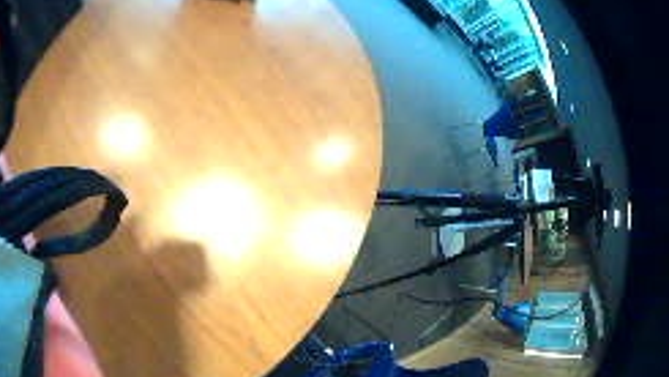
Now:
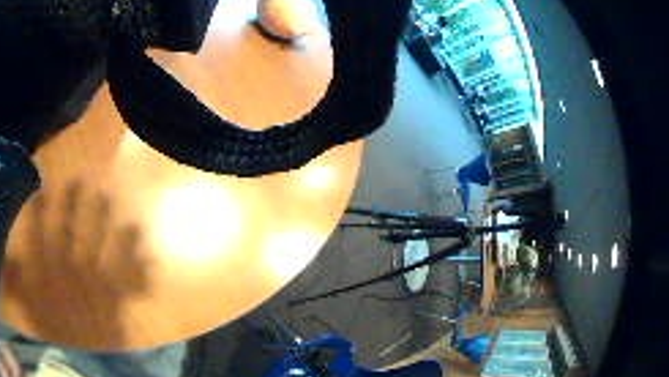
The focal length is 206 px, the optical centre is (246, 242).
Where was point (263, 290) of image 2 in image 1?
[269, 357]
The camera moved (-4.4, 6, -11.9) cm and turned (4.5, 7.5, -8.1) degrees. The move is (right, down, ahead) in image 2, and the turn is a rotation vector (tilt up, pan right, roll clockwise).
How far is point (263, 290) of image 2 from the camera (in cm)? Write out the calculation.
Same point in image 1: (269, 357)
Lens distortion: too large to triangulate
Depth: about 29.9 cm
